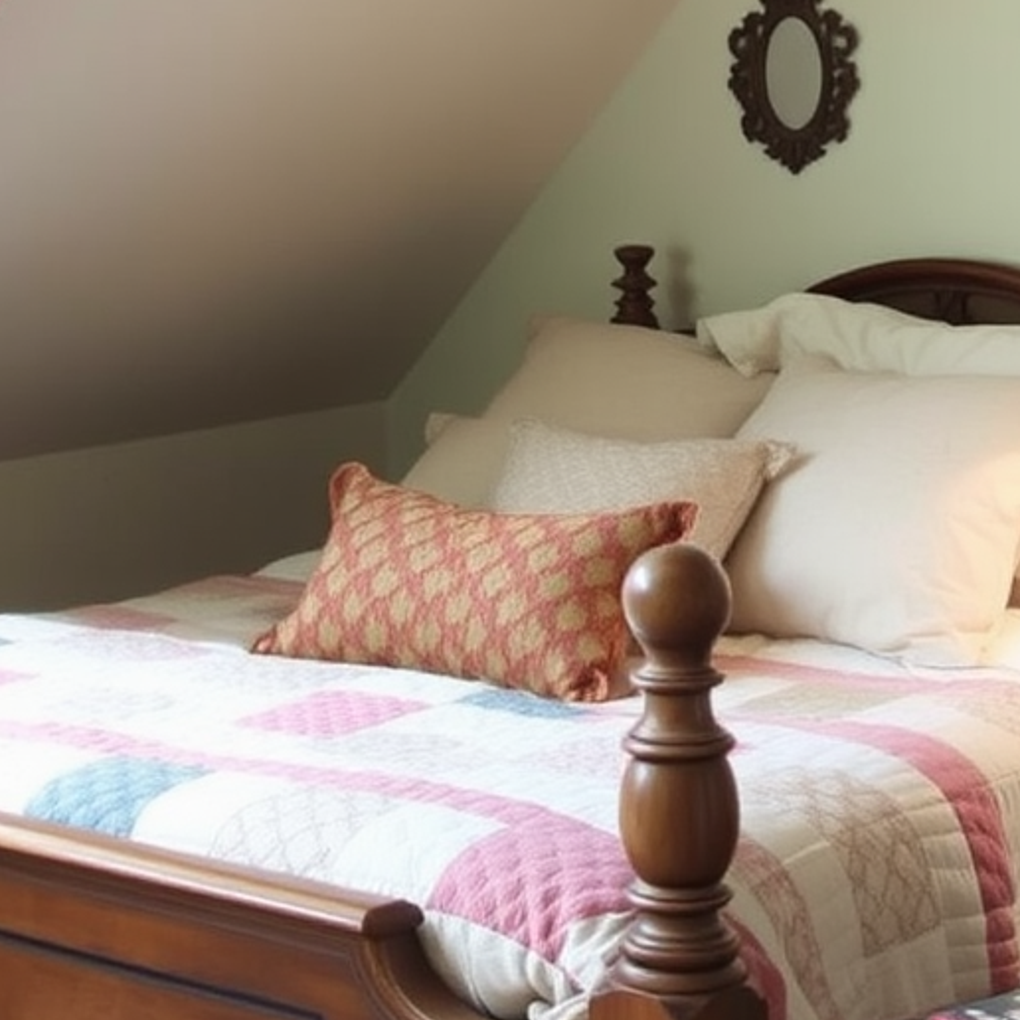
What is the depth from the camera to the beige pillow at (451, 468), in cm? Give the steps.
Edge pixels: (483, 416), (455, 505)
True size across the line of sight ≈ 14.0 cm
Apparent size = √((483 - 455)² + (505 - 416)²) = 93 px
Focal length ≈ 2860 px
Depth = focal length × true size / apparent size = 2860 × 14.0 / 93 = 430.5 cm
